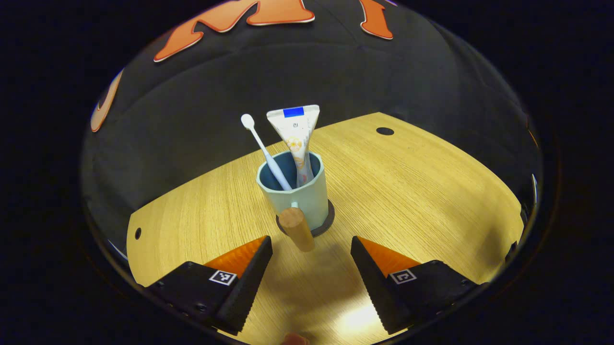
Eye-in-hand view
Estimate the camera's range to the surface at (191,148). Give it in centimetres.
roughly 29.2 cm
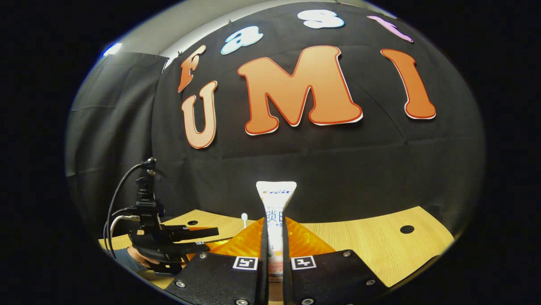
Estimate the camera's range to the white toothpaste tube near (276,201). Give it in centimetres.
roughly 14.4 cm
